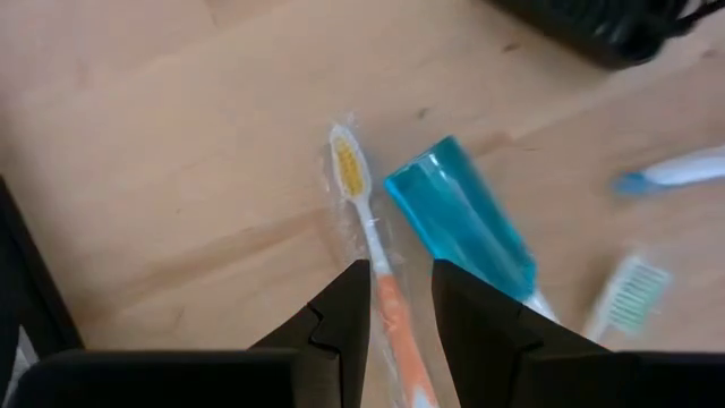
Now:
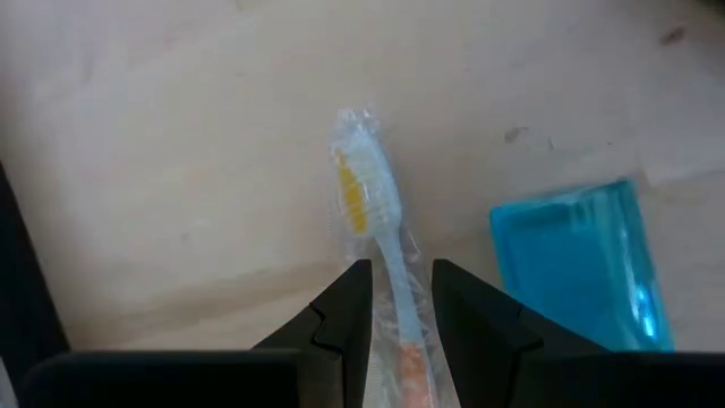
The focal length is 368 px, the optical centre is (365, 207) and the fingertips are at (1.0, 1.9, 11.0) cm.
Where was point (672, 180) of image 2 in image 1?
[523, 136]
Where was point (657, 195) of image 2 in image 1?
[517, 147]
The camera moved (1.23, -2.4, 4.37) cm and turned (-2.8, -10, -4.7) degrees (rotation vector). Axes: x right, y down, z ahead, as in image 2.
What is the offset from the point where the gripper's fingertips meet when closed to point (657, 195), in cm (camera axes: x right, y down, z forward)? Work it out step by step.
Same point in image 1: (517, 147)
Lens distortion: small
Without the rotation = (517, 147) rotated by (2.8, 10, 4.7) degrees = (607, 138)
Parallax in y = 138 - 195 = -57 px
Pixels from centre = 138 - 207 = -69 px
Depth = (focal length × move down - pixels from centre × move ahead) / parallax = (368 × (-2.4) - (-69) × 4.37) / (-57) = (-883.2 - (-301.53)) / (-57) = -581.67 / (-57) = 10.2 cm
Right of the camera = (x - centre x) × depth / focal length = (657 - 365) × 10.2 / 368 = 8.1 cm
Down from the camera = (y - centre y) × depth / focal length = (195 - 207) × 10.2 / 368 = -0.3 cm
Offset = (right, down, depth) - fingertips = (8.1, -0.3, 10.2) - (1.0, 1.9, 11.0) = (7.1, -2.2, -0.8) cm
Between the fingers? no
